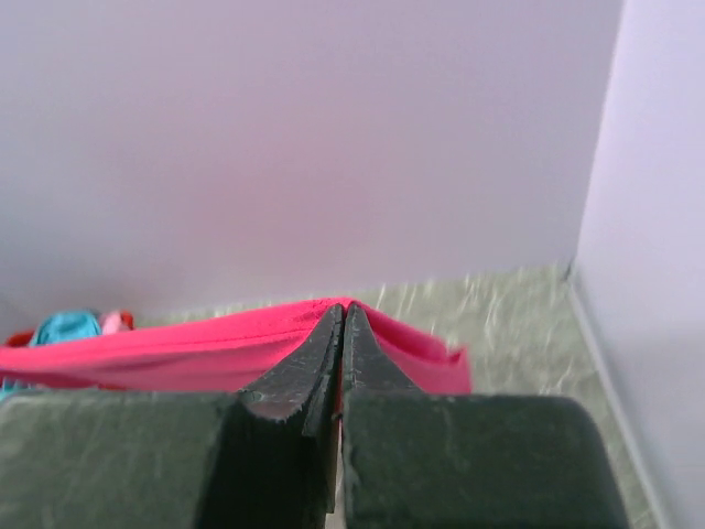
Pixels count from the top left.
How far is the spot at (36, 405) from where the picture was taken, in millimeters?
33
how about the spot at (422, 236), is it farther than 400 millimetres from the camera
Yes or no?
yes
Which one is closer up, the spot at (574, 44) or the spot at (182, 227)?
spot at (574, 44)
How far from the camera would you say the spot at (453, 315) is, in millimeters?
782
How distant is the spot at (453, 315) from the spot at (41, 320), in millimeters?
921
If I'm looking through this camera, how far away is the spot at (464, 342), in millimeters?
741
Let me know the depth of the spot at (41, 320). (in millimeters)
981
